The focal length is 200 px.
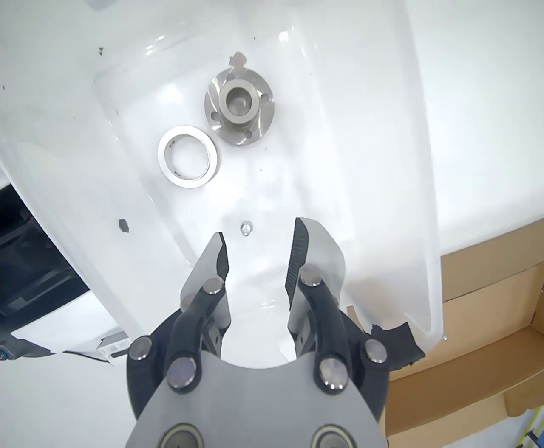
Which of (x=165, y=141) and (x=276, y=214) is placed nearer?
(x=165, y=141)

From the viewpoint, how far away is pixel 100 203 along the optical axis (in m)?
0.192

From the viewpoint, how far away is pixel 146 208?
204 millimetres

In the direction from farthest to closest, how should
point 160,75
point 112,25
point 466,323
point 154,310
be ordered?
point 466,323 > point 154,310 > point 160,75 > point 112,25

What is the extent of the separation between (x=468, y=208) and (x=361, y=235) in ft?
0.471

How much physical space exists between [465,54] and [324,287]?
0.943ft

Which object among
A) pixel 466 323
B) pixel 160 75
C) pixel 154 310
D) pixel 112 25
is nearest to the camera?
pixel 112 25

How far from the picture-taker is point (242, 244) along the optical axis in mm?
224

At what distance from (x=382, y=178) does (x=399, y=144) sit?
3.8cm

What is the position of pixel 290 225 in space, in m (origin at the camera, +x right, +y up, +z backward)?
(0.029, 0.000, -0.220)

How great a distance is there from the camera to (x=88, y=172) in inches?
7.14

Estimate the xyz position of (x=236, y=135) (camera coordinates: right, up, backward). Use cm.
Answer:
(-2.5, 8.1, -18.2)

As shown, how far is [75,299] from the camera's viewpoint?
490 millimetres

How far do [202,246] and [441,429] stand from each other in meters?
0.397

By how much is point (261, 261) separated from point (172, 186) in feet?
0.401

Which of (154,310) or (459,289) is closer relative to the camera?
(459,289)

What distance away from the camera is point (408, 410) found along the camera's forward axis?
263 mm

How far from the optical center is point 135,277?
0.220m

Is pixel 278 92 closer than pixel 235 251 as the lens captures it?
Yes

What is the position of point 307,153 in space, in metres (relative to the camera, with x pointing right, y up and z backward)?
(0.042, 0.070, -0.196)

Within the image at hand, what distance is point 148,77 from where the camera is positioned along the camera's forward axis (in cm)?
16.9

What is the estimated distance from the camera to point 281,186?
0.206 m

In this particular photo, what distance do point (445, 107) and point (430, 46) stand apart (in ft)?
0.203
